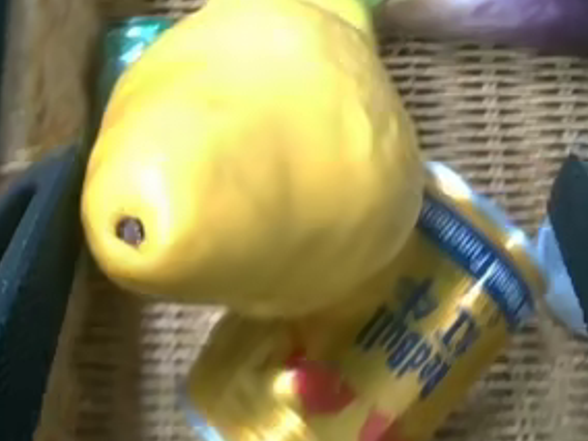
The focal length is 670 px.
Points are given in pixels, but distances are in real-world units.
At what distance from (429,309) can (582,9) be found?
121mm

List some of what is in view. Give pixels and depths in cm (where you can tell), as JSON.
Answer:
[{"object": "yellow pear-shaped fruit", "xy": [255, 141]}, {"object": "yellow can", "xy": [367, 371], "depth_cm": 16.5}]

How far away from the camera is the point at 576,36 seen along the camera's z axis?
0.738 ft

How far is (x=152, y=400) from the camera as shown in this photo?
22.9cm

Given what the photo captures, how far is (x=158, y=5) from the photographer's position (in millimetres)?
258

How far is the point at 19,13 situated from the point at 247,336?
109 mm

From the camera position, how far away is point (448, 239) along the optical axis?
0.169m

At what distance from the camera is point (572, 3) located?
219 millimetres

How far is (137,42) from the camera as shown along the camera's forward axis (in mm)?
229

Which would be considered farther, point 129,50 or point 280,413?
point 129,50

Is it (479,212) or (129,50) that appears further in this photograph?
(129,50)

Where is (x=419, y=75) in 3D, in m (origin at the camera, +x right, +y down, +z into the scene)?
(0.046, -0.054, 0.252)

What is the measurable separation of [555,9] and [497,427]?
13.9 centimetres

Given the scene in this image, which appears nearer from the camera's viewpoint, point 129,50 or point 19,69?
point 19,69

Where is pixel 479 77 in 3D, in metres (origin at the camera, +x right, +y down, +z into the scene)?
(0.069, -0.053, 0.252)

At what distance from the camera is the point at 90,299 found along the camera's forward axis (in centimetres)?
23.1

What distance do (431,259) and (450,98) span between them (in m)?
0.102

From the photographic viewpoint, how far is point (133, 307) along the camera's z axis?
0.232 m
